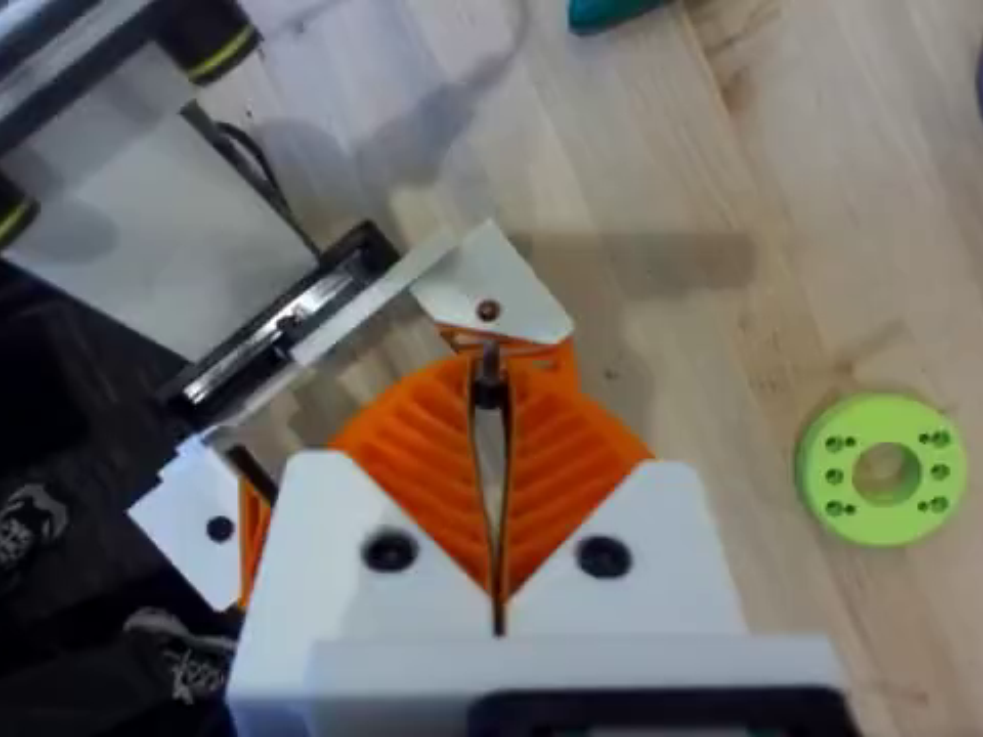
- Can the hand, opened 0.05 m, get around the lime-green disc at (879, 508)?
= No
